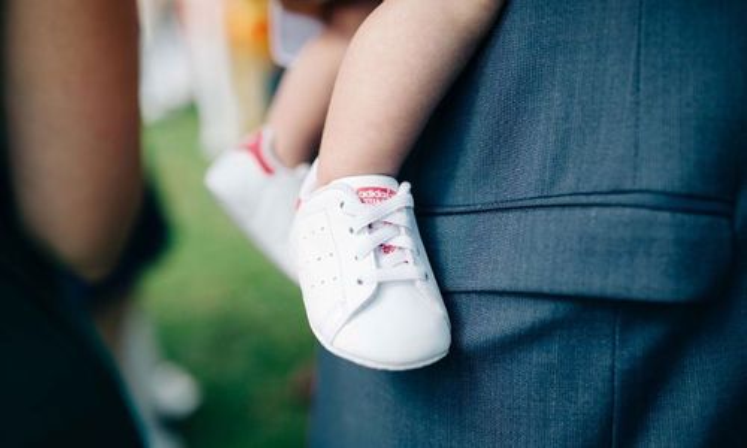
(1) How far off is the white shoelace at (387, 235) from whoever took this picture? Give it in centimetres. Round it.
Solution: Close to 48 centimetres.
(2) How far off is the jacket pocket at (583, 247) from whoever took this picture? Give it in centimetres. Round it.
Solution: Close to 43 centimetres.
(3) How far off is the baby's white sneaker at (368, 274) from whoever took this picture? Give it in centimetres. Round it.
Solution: Close to 47 centimetres.
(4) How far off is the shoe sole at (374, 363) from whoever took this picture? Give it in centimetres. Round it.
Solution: Close to 46 centimetres.
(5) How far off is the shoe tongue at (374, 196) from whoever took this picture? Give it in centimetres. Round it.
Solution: Close to 49 centimetres.
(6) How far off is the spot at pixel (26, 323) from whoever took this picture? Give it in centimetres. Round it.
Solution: Close to 51 centimetres.
